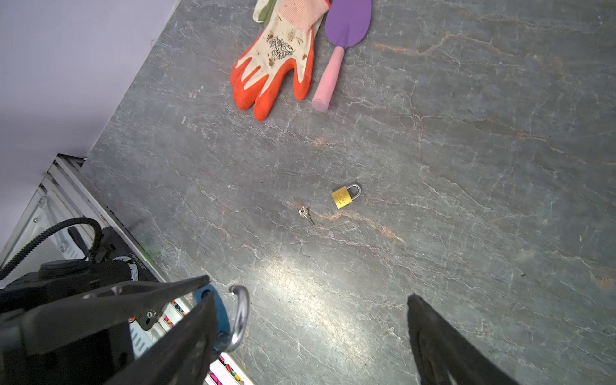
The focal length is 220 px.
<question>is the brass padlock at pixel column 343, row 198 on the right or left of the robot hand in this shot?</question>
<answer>right</answer>
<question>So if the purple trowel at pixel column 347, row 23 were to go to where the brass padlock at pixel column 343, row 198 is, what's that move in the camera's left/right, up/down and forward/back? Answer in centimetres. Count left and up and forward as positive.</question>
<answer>1.1, -26.3, -2.8</answer>
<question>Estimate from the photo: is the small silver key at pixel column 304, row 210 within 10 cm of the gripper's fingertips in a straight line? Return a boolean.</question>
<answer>false</answer>
